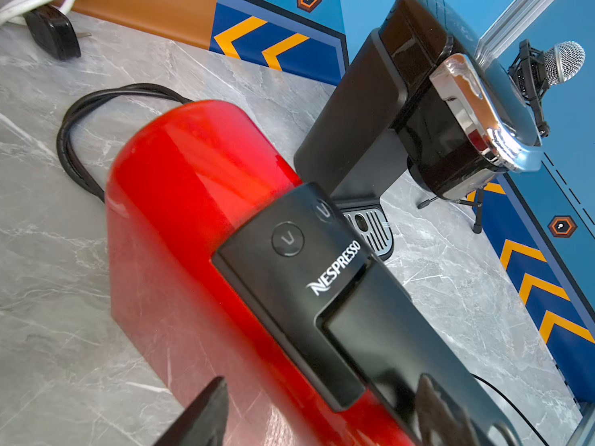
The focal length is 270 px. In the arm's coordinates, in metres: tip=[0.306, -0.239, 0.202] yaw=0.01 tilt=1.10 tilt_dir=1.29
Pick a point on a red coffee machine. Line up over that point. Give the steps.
Red coffee machine: pixel (255, 295)
Going straight down, the gripper lands at: (323, 389)
Offset right in the picture ≈ -0.029 m
Offset up in the picture ≈ 0.027 m
Picture right, in the arm's axes = (cos(yaw), sin(yaw)) = (cos(0.01), sin(0.01)) = (1.000, 0.010)
Picture up, in the arm's axes = (-sin(yaw), cos(yaw)) = (-0.010, 1.000)
Move = offset right * picture right + offset up * picture up = -0.029 * (1.000, 0.010) + 0.027 * (-0.010, 1.000) = (-0.029, 0.027) m
Goal = tip + move = (0.306, -0.239) + (-0.029, 0.027) = (0.277, -0.212) m
Distance to move = sqrt((-0.029)^2 + 0.027^2) = 0.040 m
Lined up before the move (within 0.02 m)? 0.040 >= 0.02, so no
